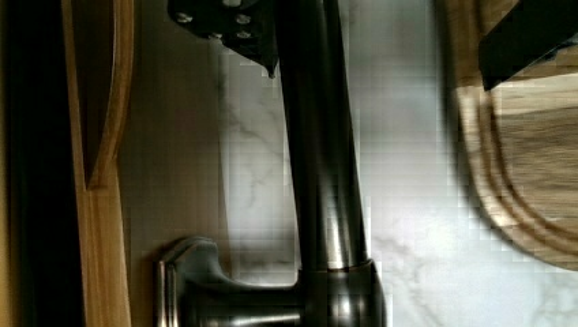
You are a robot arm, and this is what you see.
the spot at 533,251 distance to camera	187 mm.
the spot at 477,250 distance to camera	204 mm.
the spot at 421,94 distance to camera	210 mm.
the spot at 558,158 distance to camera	188 mm.
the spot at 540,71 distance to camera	190 mm.
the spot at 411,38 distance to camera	211 mm.
